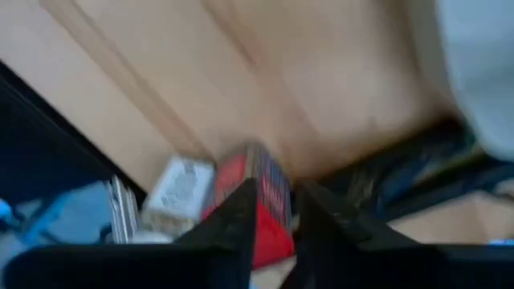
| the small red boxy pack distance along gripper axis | 9.8 cm |
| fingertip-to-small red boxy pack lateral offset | 1.5 cm left |
